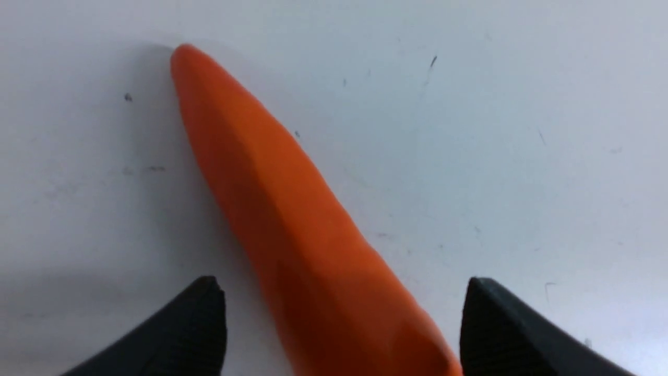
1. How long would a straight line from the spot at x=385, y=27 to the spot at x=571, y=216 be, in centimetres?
10
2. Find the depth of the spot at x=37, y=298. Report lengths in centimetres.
12
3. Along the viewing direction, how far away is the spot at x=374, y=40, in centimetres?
18
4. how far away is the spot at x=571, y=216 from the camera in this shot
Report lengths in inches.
7
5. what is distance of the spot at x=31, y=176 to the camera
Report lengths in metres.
0.13
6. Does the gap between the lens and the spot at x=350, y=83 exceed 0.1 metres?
Yes.
